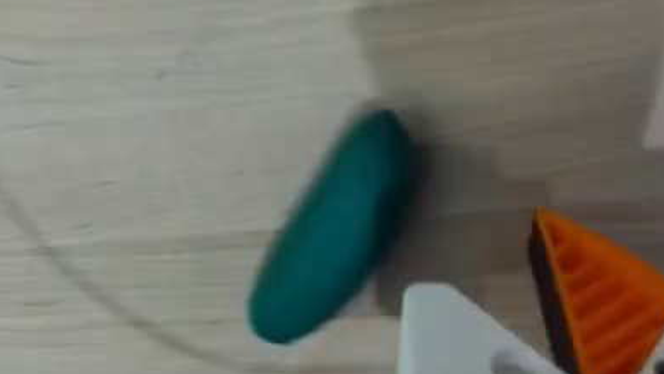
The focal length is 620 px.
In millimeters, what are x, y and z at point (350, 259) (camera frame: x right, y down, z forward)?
(6, 21, 182)

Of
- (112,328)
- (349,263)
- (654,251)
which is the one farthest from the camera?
(112,328)

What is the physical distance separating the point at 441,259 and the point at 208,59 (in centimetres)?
10.3

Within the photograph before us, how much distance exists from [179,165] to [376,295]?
0.084m

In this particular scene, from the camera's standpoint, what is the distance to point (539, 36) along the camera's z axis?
18.8 cm

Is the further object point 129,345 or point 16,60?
point 129,345

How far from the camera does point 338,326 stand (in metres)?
0.233

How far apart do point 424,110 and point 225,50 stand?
0.067 m

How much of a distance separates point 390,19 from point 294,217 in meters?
0.067

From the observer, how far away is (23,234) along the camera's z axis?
0.801ft

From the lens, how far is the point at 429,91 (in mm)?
199

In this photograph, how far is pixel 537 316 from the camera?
0.220 meters

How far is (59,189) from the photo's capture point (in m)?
0.236

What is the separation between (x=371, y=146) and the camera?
0.183 meters

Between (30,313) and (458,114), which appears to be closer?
(458,114)

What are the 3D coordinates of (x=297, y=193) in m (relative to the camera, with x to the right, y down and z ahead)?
(-0.012, 0.002, 0.217)

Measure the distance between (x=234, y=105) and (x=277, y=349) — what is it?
0.310 ft

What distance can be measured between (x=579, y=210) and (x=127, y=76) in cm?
15.7

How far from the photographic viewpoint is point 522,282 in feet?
0.705

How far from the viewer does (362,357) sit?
0.235 meters

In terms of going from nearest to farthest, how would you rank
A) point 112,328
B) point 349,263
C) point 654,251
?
point 349,263, point 654,251, point 112,328

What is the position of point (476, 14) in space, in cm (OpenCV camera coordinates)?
(4.3, -5.2, 18.9)
